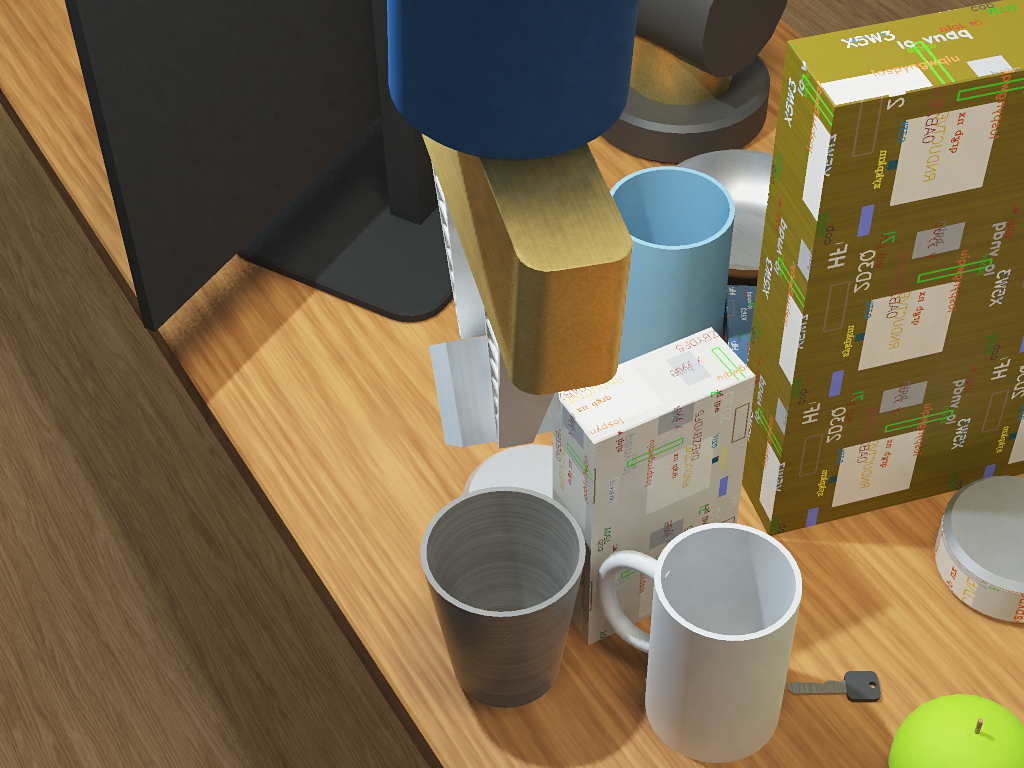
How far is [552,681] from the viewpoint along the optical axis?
896mm

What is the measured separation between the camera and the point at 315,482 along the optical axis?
1.004 meters

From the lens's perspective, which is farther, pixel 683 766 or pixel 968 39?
pixel 683 766

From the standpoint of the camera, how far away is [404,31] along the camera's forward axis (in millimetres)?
411

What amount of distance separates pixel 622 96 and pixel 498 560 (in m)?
0.498

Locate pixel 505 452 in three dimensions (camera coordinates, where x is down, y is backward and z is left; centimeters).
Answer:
(4.0, -97.2, 0.4)

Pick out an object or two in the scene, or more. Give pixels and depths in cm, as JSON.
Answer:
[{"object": "monitor", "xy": [252, 140], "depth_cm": 98.0}, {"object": "mug", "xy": [674, 275], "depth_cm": 99.2}]

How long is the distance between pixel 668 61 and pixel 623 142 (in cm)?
6.9

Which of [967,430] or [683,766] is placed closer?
[683,766]

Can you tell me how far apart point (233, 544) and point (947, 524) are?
1.383 meters

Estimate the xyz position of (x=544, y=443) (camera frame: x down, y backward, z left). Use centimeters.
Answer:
(3.7, -102.4, -2.0)

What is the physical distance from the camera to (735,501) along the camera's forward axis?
2.939ft

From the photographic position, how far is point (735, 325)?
1052mm

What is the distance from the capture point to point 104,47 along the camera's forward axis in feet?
2.729

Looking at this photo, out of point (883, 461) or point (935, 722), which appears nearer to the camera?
point (935, 722)

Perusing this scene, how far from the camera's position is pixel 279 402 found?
105.2 cm

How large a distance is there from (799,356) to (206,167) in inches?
13.92

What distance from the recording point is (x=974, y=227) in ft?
2.727
